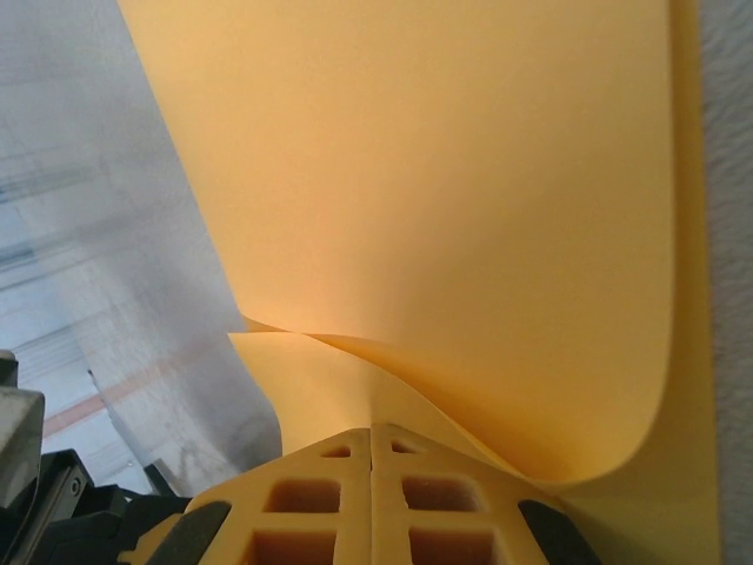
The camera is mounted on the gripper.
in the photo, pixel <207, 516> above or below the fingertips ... below
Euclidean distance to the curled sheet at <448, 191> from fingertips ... 6 centimetres
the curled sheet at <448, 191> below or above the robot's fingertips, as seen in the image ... above
